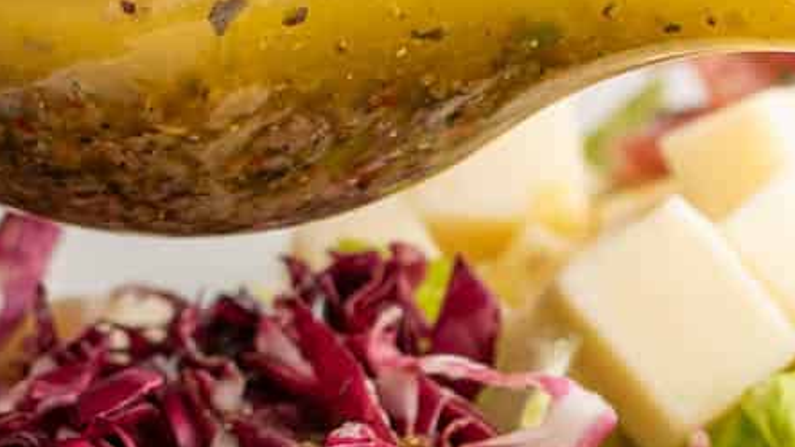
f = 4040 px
Quick one: depth of the white cheese cube located at (670, 324)? A rough figure will do. Don't use digits.
sixteen inches
How far apart are the spot at pixel (349, 130) and the spot at pixel (537, 410) in real space, point to point? A rough figure will do. Don't use digits.
two inches
Give me the range from the camera to the spot at pixel (349, 130). A rough figure will do. Don't use digits.
fourteen inches
Need depth of the spot at pixel (616, 300) from the camera. A rough figure will do. Don't use digits.
sixteen inches
